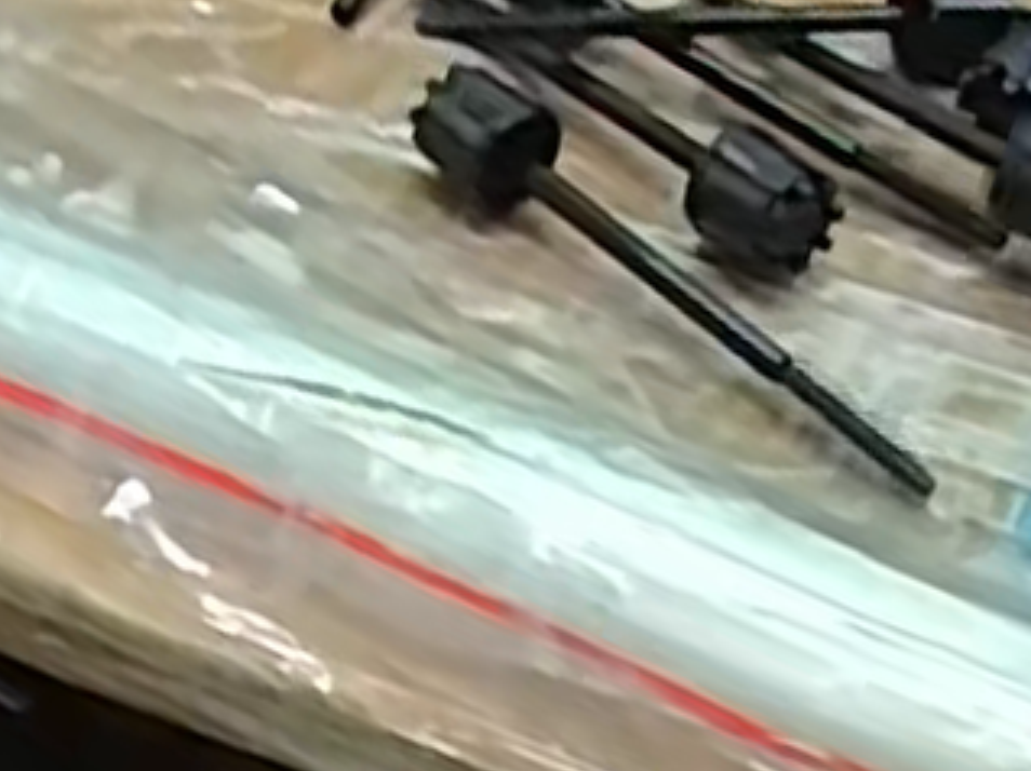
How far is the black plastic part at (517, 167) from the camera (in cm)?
26.5
